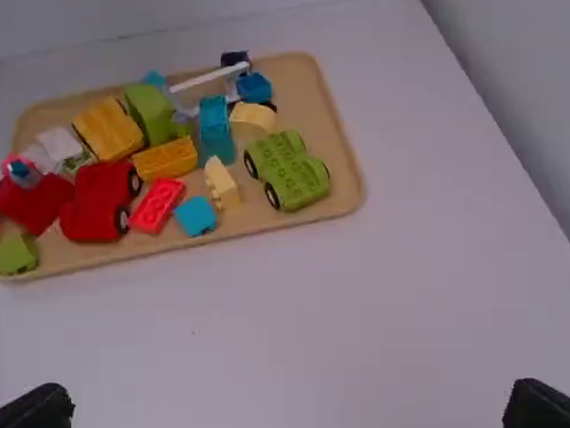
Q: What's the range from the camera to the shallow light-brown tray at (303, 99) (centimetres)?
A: ~54.9 cm
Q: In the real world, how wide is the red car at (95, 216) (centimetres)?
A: ~5.9 cm
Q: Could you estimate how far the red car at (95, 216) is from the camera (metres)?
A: ~0.440 m
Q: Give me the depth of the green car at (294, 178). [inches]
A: ~17.7 in
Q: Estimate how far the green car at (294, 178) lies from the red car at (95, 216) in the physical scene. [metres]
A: ~0.197 m
